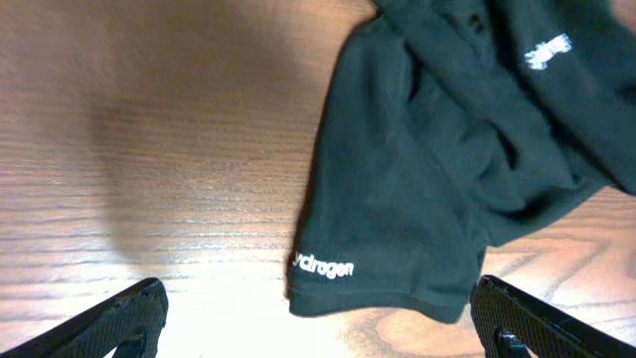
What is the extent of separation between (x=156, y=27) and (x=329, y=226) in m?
0.140

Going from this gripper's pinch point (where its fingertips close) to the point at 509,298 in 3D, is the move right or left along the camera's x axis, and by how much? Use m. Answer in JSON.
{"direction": "right", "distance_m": 0.048}

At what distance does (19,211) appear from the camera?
142mm

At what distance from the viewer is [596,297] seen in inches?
13.11

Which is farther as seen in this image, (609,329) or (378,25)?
(609,329)

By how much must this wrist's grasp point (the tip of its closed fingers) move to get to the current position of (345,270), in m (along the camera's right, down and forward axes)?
(0.016, 0.022, 0.103)

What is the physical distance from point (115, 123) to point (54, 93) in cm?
2.7

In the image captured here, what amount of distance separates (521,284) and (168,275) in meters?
0.285

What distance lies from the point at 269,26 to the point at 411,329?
0.739 ft

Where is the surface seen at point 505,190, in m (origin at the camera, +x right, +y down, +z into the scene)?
(0.149, 0.009, 0.259)

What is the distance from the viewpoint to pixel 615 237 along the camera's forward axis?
34.4 centimetres

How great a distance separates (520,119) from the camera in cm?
25.7

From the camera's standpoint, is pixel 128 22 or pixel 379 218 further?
pixel 379 218

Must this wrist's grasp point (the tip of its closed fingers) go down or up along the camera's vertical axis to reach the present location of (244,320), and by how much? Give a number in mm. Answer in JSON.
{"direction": "down", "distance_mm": 48}

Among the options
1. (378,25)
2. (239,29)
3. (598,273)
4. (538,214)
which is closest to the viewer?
(239,29)

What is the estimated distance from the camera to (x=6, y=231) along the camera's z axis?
14.1 cm

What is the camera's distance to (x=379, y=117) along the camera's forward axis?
0.212 metres

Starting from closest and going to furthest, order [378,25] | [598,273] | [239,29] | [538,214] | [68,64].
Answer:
[68,64] < [239,29] < [378,25] < [538,214] < [598,273]

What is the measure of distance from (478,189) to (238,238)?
18.4cm

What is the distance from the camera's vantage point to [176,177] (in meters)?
0.168

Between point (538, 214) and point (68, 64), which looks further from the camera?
point (538, 214)

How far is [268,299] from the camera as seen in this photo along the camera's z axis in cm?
19.0

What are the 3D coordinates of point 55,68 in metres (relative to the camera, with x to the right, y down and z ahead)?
(-0.121, -0.051, 0.146)

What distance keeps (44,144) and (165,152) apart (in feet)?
0.164

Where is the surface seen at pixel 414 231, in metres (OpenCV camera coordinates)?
(0.065, 0.036, 0.223)

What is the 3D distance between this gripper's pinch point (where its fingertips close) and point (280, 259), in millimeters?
101

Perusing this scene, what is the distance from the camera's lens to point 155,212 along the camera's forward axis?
164 mm
